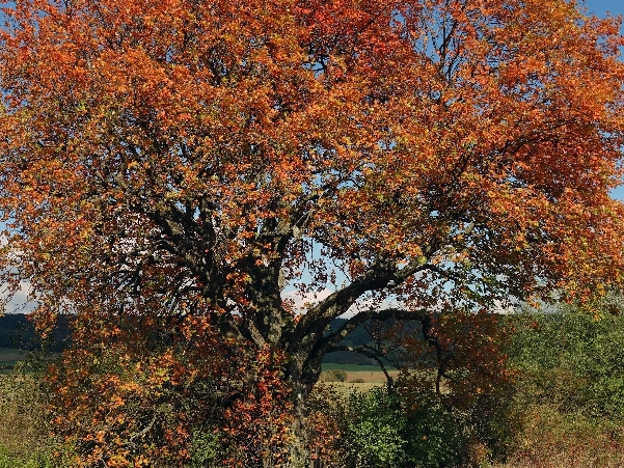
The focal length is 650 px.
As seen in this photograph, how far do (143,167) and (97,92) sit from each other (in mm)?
2461

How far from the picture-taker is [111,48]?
66.3 ft

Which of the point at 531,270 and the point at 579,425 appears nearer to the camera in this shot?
the point at 531,270

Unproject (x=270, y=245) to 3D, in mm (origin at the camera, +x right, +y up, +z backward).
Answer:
(-1270, -334, -19665)

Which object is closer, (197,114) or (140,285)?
(197,114)

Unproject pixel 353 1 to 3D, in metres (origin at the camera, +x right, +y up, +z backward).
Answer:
(1.42, 7.97, -21.73)

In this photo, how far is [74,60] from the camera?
18.6 metres

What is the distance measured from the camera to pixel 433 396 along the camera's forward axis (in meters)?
24.9

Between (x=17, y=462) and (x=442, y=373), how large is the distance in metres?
14.9

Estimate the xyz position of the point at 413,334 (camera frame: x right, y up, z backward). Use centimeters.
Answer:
(399, -393, -2572)

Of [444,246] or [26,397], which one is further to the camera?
[26,397]

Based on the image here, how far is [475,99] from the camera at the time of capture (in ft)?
60.8

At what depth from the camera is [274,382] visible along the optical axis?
2056cm

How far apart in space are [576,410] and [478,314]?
850 centimetres

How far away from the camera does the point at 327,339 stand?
23620 millimetres

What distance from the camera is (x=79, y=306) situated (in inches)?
793

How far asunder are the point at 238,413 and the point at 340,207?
7653 mm

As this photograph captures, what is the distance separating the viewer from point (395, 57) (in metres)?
21.7

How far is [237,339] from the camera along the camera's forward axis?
21.9 m

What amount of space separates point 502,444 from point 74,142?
19.5 meters

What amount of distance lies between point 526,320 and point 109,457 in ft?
56.7
